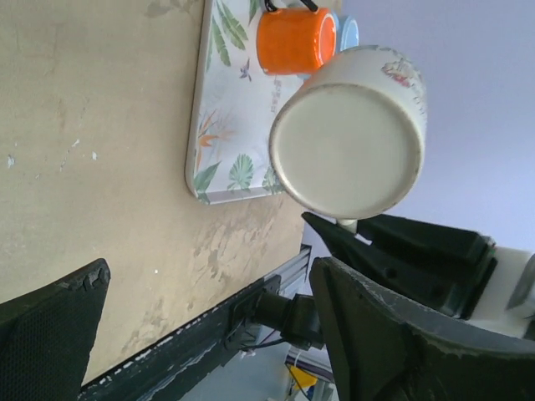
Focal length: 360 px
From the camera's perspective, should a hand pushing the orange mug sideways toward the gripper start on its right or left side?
right

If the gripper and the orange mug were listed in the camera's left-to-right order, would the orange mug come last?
yes

